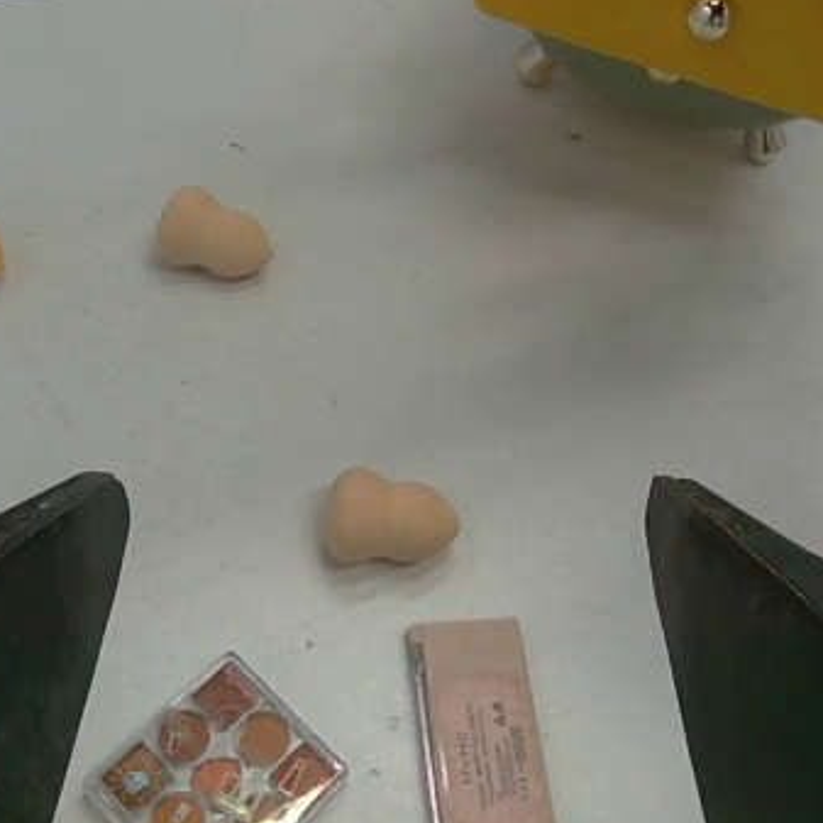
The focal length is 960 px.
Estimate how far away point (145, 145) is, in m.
0.532
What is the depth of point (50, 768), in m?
0.122
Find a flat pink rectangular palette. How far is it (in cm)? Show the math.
Location: (487, 763)
Edges: (422, 772), (544, 758)
Span in pixels = √((544 - 422)² + (772 - 758)²) = 123 px
Actual span ≈ 4.6 cm
Depth = focal length · actual span / span in pixels = 960 · 4.6 / 123 = 35.9 cm
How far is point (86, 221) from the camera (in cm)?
49.3
